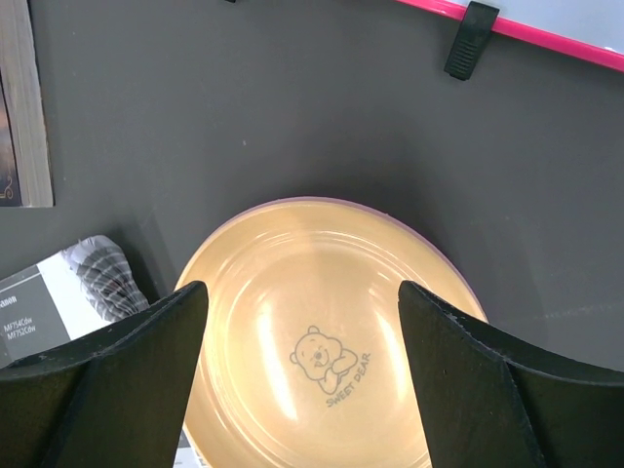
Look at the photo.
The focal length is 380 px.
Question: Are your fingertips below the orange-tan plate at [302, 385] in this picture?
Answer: No.

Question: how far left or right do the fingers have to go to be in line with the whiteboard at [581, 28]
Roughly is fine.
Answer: Best guess: 11 cm right.

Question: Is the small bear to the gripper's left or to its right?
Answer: Right.

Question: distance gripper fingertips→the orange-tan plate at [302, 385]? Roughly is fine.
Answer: The orange-tan plate is 12 cm away.

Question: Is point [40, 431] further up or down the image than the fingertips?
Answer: Point [40, 431] is further down in the image.

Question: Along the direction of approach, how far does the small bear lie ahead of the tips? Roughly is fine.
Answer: Close to 1 cm.

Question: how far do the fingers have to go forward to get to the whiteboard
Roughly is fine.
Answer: Roughly 8 cm ahead of the tips.

